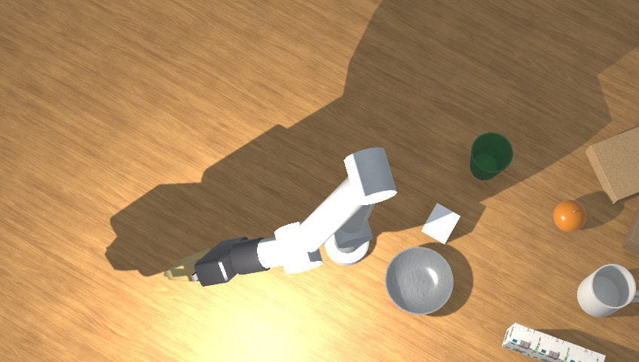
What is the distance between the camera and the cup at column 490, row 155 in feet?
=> 7.7 feet
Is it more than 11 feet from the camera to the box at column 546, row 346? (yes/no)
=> no
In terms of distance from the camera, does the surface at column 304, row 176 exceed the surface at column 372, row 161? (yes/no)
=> yes
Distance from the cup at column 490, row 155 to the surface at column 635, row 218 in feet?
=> 1.1 feet
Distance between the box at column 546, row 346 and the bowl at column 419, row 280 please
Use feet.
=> 0.9 feet
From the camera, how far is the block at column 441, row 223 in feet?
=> 7.4 feet
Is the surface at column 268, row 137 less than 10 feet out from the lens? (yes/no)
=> yes
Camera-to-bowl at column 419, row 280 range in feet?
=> 7.4 feet
